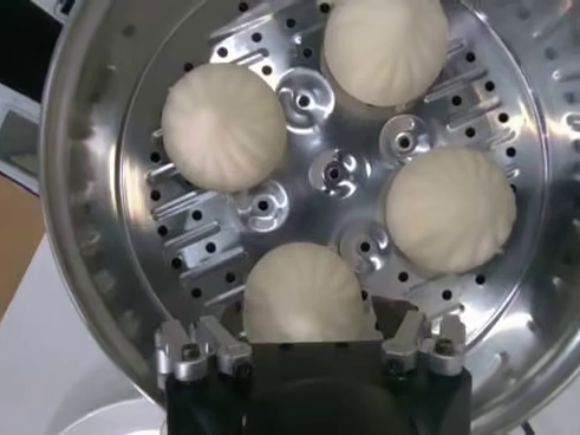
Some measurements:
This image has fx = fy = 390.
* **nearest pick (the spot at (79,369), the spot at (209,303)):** spot at (209,303)
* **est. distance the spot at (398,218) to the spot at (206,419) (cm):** 15.4
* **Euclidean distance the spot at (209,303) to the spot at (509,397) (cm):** 17.5
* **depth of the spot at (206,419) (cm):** 12.8
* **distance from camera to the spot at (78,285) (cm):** 18.2
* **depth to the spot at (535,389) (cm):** 16.8
